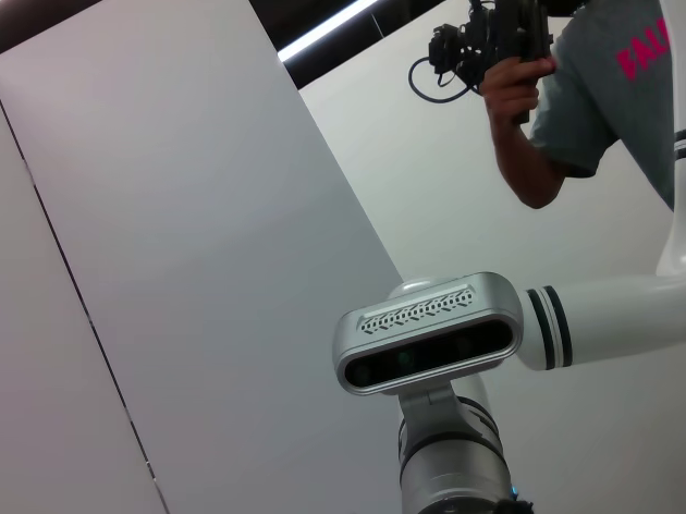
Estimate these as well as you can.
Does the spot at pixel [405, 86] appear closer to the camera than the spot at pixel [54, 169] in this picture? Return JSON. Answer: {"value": false}
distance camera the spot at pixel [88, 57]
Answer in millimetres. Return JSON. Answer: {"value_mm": 985}
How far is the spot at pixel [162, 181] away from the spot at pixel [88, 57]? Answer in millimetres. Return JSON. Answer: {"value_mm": 227}
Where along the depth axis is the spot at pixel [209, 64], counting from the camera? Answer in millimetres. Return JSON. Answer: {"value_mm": 959}
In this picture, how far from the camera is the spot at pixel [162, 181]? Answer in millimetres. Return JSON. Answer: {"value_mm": 941}
